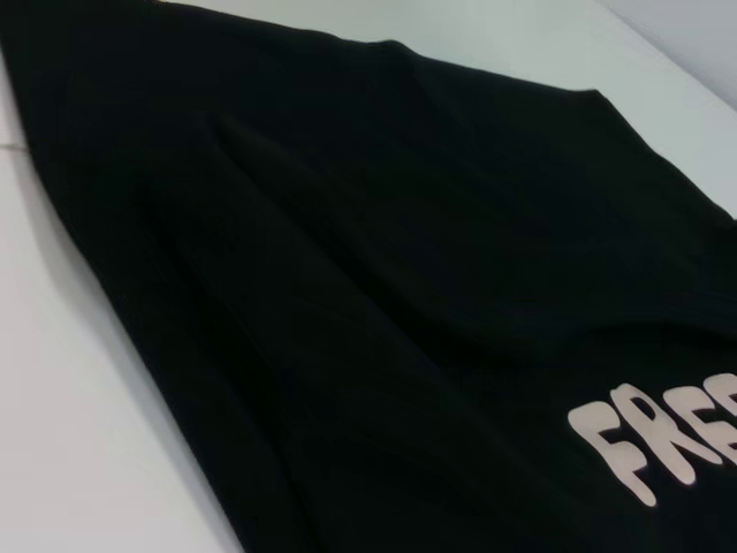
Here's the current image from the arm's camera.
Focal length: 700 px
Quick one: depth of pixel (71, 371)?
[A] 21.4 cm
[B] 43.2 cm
[A]
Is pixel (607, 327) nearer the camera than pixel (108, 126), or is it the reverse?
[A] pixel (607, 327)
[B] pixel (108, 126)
[B]
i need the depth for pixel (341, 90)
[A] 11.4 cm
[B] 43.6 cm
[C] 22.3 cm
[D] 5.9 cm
[B]
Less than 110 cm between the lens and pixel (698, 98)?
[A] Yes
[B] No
[A]
